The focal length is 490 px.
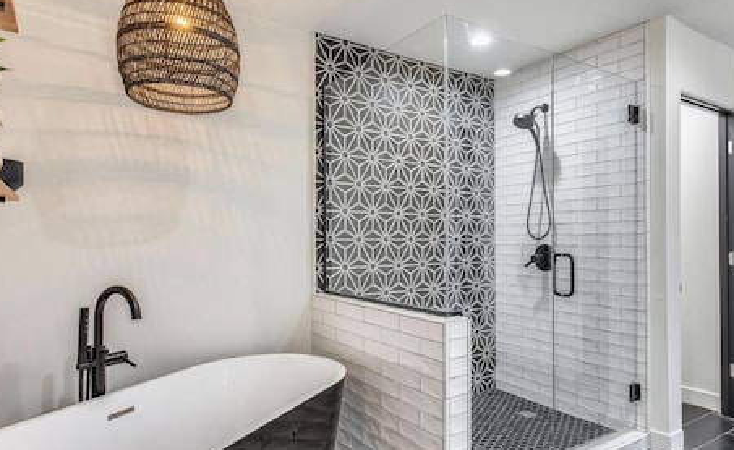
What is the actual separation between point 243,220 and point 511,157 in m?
1.87

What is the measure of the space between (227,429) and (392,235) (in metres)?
1.47

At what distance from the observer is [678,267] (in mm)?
2827

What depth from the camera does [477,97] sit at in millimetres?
3368

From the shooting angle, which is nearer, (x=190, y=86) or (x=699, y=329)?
(x=190, y=86)

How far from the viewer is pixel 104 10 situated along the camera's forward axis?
2.45m

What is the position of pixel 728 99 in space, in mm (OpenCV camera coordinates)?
(2516, -873, 3199)

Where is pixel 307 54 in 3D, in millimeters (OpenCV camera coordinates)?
(-362, -1064, 3060)

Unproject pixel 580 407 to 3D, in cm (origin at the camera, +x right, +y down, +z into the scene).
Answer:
(139, 118, 309)

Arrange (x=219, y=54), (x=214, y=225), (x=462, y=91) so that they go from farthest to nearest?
(x=462, y=91)
(x=214, y=225)
(x=219, y=54)

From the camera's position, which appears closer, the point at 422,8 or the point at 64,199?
the point at 64,199

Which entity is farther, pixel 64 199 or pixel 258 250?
pixel 258 250

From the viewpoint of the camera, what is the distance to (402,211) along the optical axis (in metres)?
3.21

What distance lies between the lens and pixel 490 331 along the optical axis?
3538 mm

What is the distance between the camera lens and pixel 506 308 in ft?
11.3

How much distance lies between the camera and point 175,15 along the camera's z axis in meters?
1.65

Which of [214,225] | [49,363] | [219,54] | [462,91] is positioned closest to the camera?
[219,54]

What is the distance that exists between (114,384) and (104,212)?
823 mm

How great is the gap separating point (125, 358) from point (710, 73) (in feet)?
12.5

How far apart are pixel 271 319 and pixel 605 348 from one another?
2.13 meters

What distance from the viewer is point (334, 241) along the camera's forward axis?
310 centimetres

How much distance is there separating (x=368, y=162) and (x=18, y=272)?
188cm

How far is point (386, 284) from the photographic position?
3.13m
